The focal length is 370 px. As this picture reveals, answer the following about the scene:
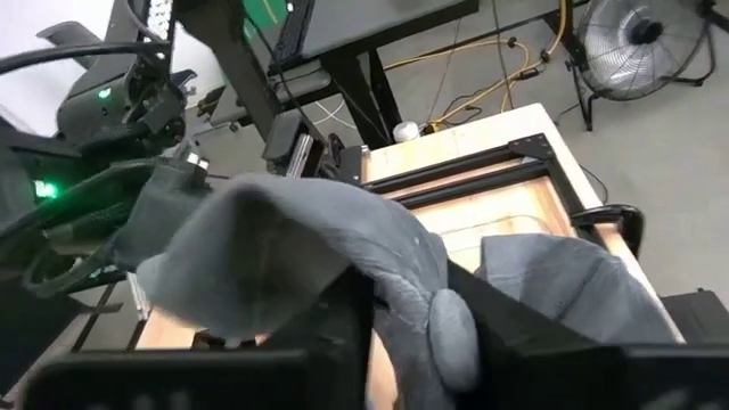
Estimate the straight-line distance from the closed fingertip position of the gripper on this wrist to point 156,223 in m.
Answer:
0.15

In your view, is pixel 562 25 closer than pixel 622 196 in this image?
No

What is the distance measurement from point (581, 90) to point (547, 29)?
0.87 meters

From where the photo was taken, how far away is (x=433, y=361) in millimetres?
74

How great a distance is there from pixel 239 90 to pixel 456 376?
1.653ft

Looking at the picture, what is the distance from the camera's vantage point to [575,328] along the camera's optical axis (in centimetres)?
32.7

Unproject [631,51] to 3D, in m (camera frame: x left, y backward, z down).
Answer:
(-1.186, -1.656, -0.702)

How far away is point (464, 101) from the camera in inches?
90.99

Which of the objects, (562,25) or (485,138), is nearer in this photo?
(485,138)

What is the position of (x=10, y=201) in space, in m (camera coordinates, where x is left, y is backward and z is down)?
(0.170, -0.172, -0.003)

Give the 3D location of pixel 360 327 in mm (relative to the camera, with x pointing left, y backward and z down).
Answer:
(2, -69, 23)

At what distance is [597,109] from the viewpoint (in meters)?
1.88

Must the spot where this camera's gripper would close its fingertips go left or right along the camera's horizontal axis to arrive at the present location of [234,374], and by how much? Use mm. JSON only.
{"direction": "left", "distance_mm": 23}

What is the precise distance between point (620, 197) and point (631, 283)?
147.5cm

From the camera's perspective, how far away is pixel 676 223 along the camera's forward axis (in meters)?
1.35

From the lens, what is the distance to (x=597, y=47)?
5.501ft

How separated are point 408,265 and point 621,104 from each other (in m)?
2.22

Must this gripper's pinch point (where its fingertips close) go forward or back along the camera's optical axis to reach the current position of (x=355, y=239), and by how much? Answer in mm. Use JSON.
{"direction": "back", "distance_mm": 20}

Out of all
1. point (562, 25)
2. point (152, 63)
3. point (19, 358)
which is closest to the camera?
point (152, 63)

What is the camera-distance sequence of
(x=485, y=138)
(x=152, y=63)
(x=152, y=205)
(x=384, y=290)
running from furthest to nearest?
(x=485, y=138) → (x=152, y=63) → (x=152, y=205) → (x=384, y=290)

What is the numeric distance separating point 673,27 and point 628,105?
359 millimetres

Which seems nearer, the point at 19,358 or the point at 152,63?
the point at 152,63

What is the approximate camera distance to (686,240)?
4.269 ft

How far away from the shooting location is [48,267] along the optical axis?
0.20m

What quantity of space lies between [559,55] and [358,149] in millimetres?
2142

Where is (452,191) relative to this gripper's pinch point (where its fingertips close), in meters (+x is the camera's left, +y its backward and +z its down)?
(-0.126, -0.502, -0.043)

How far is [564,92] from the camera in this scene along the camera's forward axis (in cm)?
206.8
